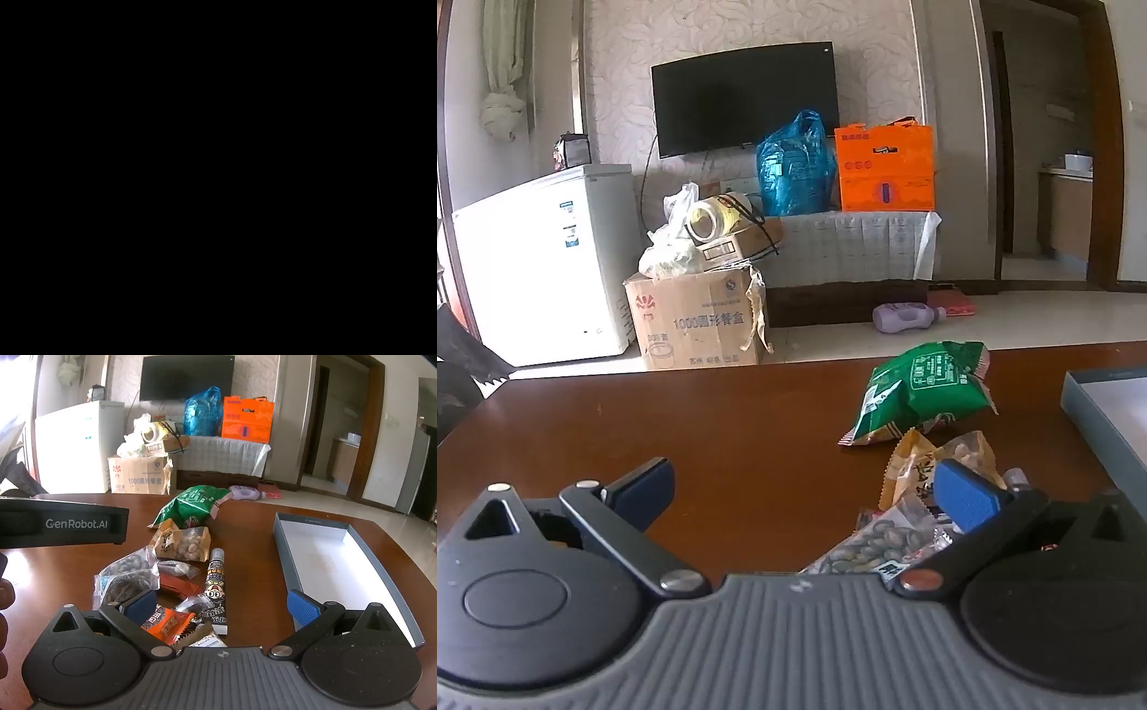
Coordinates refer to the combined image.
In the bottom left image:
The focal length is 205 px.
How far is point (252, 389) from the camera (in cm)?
168.3
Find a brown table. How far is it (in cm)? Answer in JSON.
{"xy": [251, 546], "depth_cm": 36.1}
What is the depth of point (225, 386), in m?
1.600
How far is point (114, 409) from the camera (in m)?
1.421
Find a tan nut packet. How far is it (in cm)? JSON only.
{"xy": [183, 543], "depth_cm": 29.9}
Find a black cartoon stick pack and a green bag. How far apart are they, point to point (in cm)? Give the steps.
Black cartoon stick pack: at (217, 593), depth: about 24.3 cm
Green bag: at (191, 505), depth: about 33.2 cm
Offset in the image plane: about 13.0 cm
Depth offset = 33.2 - 24.3 = 8.9 cm
Total distance = sqrt(offset in the image plane^2 + depth offset^2) = sqrt(13.0^2 + 8.9^2) = 15.8 cm
